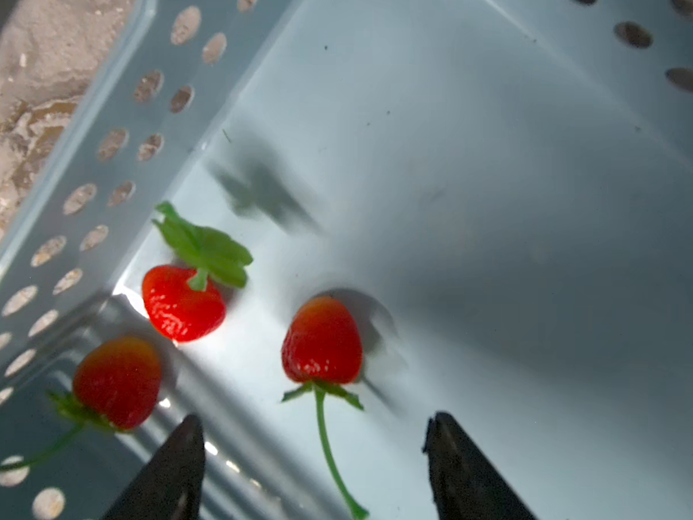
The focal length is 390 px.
What's the remaining forward stroke to the light blue basket seen at 680,31? A rough figure will do. Spell it out.
Answer:
twenty-six millimetres
In the gripper frame, where vertically is the light blue basket seen at 680,31 compared with the gripper's line of pointing? A rough figure will do. Spell it out.
Answer:
up: eighty-five millimetres
If I wanted my jaws lined up with the light blue basket seen at 680,31, how far would I slide sideways? A rough figure will do. Spell it out.
Answer:
right: seventy-four millimetres
